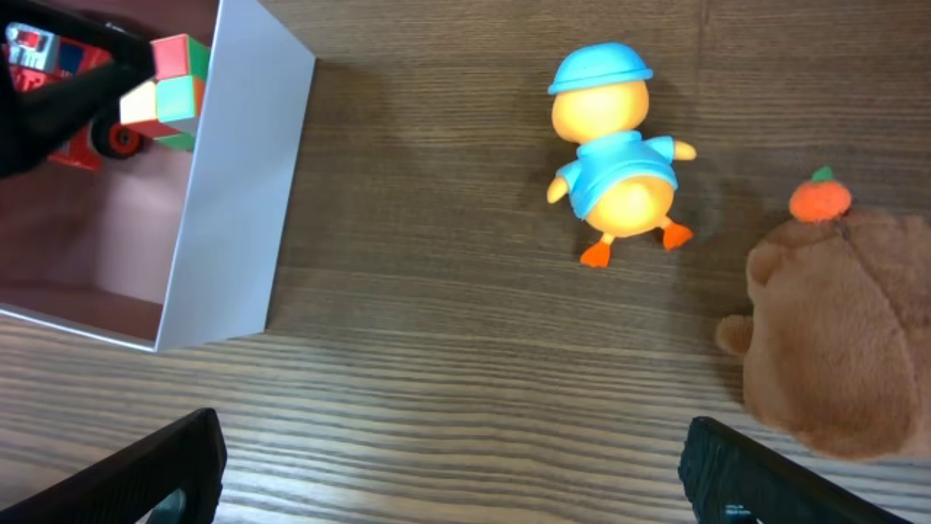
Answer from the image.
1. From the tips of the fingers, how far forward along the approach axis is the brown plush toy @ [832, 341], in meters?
0.093 meters.
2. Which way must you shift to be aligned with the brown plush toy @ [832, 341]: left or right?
Right.
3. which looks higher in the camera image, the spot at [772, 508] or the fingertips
The fingertips.
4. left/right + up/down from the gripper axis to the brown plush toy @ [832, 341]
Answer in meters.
Right: 0.155 meters; down: 0.041 meters.
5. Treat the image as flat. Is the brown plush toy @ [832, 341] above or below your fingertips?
Above.
